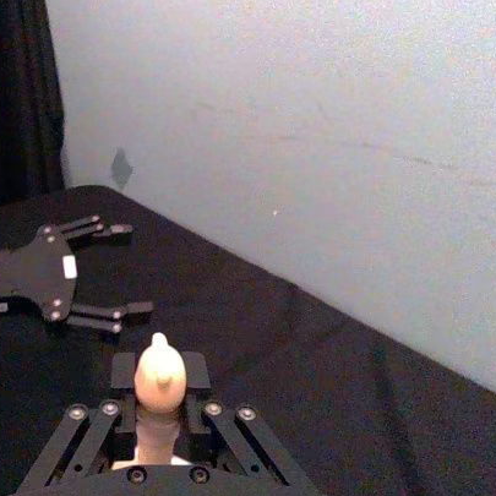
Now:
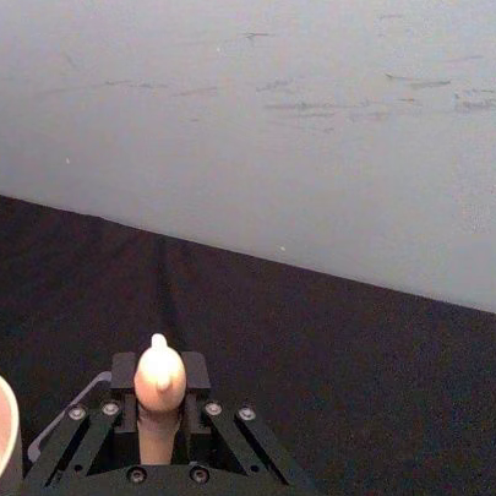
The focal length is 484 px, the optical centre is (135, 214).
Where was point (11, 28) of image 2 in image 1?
[258, 60]
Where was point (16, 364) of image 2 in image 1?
hidden
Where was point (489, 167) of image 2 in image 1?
out of view
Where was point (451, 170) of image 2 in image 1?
out of view
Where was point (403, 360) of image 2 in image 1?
out of view
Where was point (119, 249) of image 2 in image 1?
[324, 334]
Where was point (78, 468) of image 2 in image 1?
on the gripper
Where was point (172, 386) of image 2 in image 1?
moved
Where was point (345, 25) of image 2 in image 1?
out of view
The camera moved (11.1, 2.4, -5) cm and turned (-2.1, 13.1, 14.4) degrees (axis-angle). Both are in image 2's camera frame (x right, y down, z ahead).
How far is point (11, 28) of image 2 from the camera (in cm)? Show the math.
In image 1: (258, 60)
Lens distortion: small
With the camera's turn undone = (258, 60) rotated by (2.1, -13.1, -14.4) degrees = (103, 32)
Shift in x = 103 - 11 = 92 px
Pixels from centre = 103 - 135 = -32 px
Depth = (focal length * move right - pixels from centre * move ahead) / shift = (484 * 11.1 - (-32) * (-5)) / 92 = (5372.4 - 160) / 92 = 5212.4 / 92 = 56.7 cm
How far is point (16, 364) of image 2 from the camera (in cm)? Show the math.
In image 1: hidden, so can't triangulate
Estimated depth: about 41.9 cm
